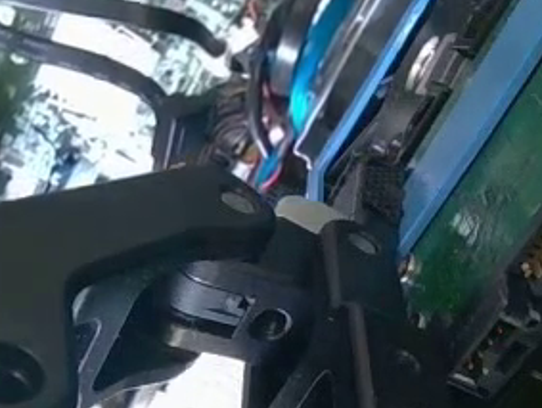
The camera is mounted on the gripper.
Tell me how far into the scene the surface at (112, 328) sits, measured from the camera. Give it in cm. 9.9 centimeters
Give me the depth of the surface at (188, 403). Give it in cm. 27.6 centimeters
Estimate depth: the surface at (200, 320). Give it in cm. 10.7 centimeters
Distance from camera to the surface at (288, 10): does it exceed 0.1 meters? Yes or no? Yes
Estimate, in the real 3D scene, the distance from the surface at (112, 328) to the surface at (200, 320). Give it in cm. 1.3 centimeters
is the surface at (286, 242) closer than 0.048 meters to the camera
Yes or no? No
